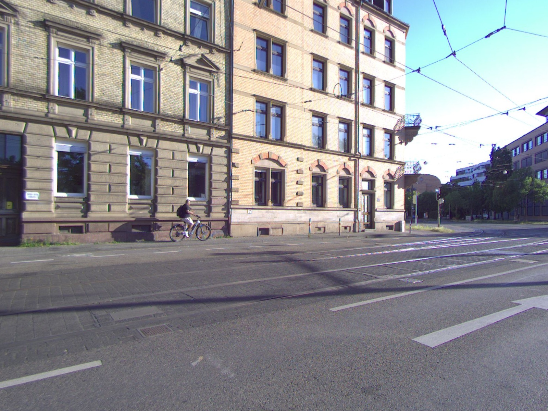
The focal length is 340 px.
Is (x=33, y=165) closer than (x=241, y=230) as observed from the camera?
Yes

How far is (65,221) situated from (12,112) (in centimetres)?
408

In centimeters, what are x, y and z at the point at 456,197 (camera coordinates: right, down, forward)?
(3815, -155, 7077)

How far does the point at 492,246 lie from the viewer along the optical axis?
12850 millimetres

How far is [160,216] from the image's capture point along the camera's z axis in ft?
49.3

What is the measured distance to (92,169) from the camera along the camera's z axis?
43.8 ft

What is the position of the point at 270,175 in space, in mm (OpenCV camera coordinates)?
(-200, -1629, 18803)

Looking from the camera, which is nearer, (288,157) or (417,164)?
(288,157)

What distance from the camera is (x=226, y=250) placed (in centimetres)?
1062

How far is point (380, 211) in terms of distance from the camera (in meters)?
24.5

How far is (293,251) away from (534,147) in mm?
81997

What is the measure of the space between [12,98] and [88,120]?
2.42 meters

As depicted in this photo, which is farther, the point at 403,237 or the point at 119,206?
the point at 403,237

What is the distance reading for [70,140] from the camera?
13185 millimetres

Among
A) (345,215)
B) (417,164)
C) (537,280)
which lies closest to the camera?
(537,280)

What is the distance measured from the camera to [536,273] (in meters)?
7.47

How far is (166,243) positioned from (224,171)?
18.8 feet

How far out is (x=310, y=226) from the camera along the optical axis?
66.6ft

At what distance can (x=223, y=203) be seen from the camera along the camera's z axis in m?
16.9

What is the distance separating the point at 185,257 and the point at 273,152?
1077 cm

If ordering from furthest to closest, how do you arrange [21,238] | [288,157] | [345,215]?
[345,215]
[288,157]
[21,238]

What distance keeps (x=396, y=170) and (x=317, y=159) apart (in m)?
8.17

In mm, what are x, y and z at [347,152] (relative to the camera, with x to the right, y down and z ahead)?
(4836, -3369, 22351)
